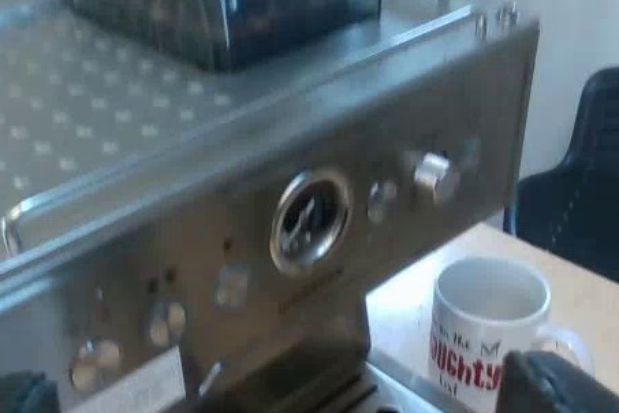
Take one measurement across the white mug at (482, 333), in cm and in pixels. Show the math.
True span ~ 10.1 cm
Edges: (428, 362), (551, 298)
Span in the image = sqrt((551 - 428)**2 + (362 - 298)**2) = 139 px
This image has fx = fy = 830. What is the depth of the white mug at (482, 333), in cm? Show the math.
Depth = focal length * true span / span in the image = 830 * 10.1 / 139 = 60.3 cm
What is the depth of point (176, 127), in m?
0.317
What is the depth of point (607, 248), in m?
1.090
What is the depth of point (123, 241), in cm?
27.1
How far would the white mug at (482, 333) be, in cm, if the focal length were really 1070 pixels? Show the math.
Depth = focal length * true span / span in the image = 1070 * 10.1 / 139 = 77.7 cm
